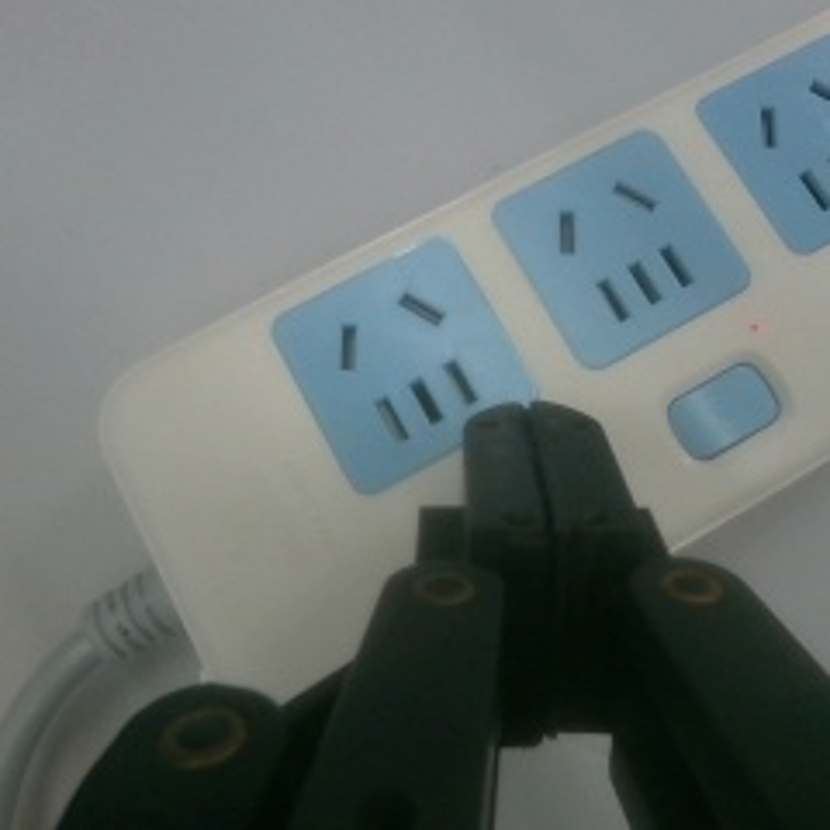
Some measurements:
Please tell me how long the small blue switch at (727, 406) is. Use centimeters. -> I make the small blue switch at (727, 406) about 1.8cm.
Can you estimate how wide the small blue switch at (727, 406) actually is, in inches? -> Something like 0.4in.
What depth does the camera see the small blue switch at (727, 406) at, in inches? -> Its depth is about 4.9in.
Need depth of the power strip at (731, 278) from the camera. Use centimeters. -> About 12.8cm from the camera.
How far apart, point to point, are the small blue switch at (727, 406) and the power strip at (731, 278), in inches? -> My estimate is 0.9in.
